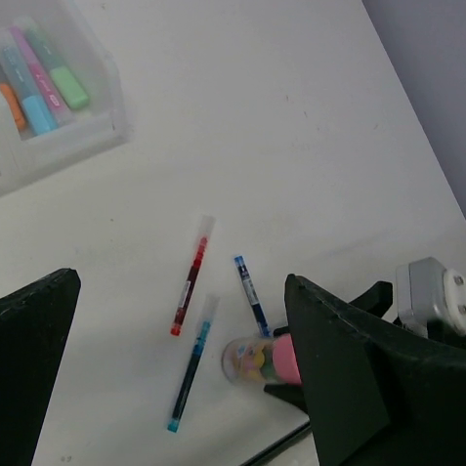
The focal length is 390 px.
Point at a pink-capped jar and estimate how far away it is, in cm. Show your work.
Position in the image: (245, 360)
Edge pixels: (257, 337), (262, 384)
Apparent size = √((262 − 257)² + (384 − 337)²) = 47 px
True size ≈ 4.2 cm
Distance = focal length × true size ÷ apparent size = 390 × 4.2 ÷ 47 = 34.9 cm
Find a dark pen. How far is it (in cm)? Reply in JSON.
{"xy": [251, 293], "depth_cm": 43.9}
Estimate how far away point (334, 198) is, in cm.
54.4
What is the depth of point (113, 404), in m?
0.353
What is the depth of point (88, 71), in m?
0.391
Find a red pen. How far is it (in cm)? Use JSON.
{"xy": [190, 286], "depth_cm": 41.3}
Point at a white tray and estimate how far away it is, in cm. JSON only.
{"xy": [67, 147], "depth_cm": 37.0}
